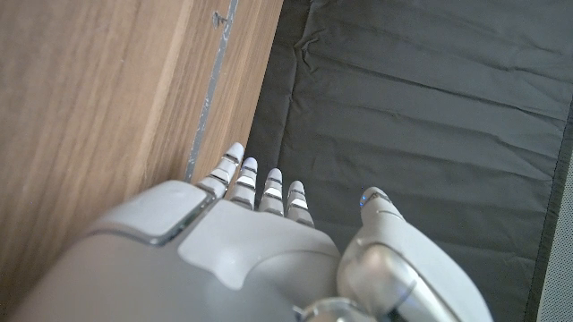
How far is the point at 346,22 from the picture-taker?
51.5cm

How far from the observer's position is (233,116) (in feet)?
1.130

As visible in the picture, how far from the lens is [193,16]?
0.174 metres

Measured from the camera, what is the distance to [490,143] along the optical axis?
0.521 metres

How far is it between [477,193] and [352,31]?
50.8 centimetres

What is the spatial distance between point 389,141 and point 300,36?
0.339 meters

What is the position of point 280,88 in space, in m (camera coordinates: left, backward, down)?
(0.024, -0.508, -0.187)

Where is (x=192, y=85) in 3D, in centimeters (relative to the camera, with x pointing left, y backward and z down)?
(9.7, -19.9, -7.7)

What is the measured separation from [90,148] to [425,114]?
2.058 feet

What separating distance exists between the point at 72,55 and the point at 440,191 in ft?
2.150

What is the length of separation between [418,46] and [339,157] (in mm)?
339

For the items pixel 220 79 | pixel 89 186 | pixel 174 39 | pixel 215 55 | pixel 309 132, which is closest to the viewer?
pixel 89 186

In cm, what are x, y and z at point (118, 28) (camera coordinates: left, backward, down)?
(9.6, -11.1, -7.2)

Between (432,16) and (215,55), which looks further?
(432,16)

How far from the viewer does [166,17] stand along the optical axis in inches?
5.66

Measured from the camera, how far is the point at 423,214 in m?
0.513

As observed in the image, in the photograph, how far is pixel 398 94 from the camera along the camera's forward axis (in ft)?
1.692

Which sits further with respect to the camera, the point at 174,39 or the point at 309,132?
the point at 309,132

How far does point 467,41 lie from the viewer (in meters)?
0.521

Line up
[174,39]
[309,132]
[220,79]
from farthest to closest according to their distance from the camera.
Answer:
[309,132], [220,79], [174,39]

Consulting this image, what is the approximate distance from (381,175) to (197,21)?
48.1 centimetres

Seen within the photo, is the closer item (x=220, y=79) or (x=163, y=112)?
(x=163, y=112)

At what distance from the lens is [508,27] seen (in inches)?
20.57
